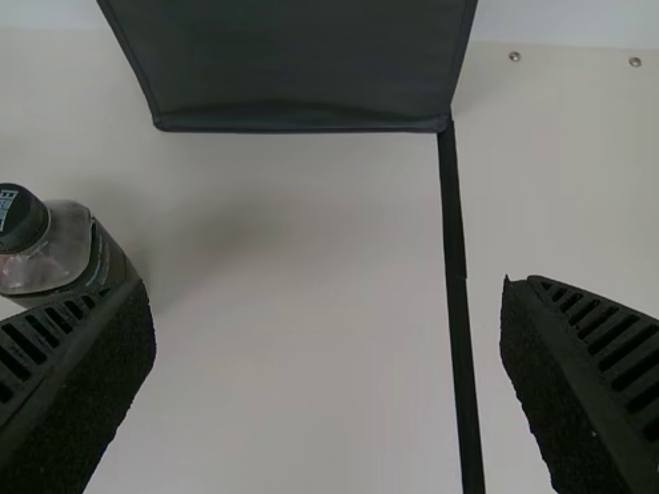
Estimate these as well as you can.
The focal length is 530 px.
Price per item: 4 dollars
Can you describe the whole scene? A pale, smooth surface fills most of the view, with a black strip running down it to the right of the middle and a dark panel with edged borders at the top. A bottle with a dark cap is at the left, and two small metallic fasteners are near the upper right. Dark, ridged gripper fingers reach in from the lower left and lower right.
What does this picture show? It shows a pale, flat surface seen between two dark gripper fingers, with a dark-capped bottle at the left and a dark panel at the top.
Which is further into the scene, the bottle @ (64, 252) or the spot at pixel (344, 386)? My answer is the spot at pixel (344, 386).
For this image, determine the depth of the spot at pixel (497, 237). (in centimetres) 48.2 cm or so.
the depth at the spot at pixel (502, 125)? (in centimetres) About 53.9 cm.
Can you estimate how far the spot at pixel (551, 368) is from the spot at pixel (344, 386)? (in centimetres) Roughly 35.2 cm.
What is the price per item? The price per item is 4 dollars.
